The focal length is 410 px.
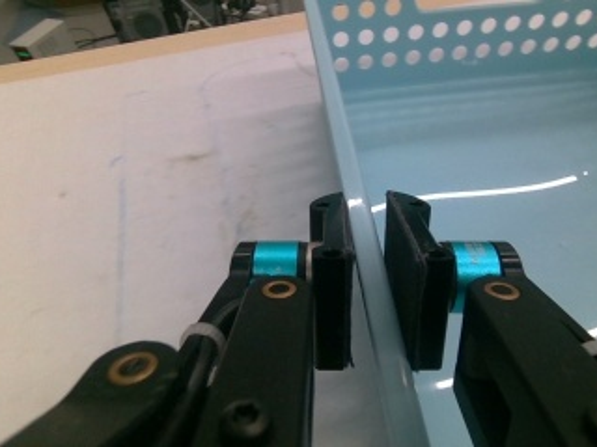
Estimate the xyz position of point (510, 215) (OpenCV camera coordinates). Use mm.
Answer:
(103, -4, 189)

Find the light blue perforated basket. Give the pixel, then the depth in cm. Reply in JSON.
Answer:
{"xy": [532, 140], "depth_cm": 21.9}

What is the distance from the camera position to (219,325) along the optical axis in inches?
2.85

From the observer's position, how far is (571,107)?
0.234m

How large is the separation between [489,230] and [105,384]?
6.93 inches

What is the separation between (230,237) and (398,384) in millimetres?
139

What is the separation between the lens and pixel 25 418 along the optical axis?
0.529 feet

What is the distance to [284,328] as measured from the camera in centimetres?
6.2

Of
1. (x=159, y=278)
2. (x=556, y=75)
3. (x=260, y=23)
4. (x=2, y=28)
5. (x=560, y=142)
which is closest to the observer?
(x=159, y=278)

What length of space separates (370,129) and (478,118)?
0.066 metres

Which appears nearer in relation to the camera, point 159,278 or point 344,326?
point 344,326

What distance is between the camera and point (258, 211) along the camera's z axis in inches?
8.40

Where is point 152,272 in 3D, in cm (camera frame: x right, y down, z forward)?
(-6.9, 2.3, 19.7)

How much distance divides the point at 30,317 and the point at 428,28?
0.828 ft

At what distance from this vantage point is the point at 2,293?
19.9 cm

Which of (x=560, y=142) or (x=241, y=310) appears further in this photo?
(x=560, y=142)

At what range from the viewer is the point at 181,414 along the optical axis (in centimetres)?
5.4

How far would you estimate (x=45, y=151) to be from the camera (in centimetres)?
26.2
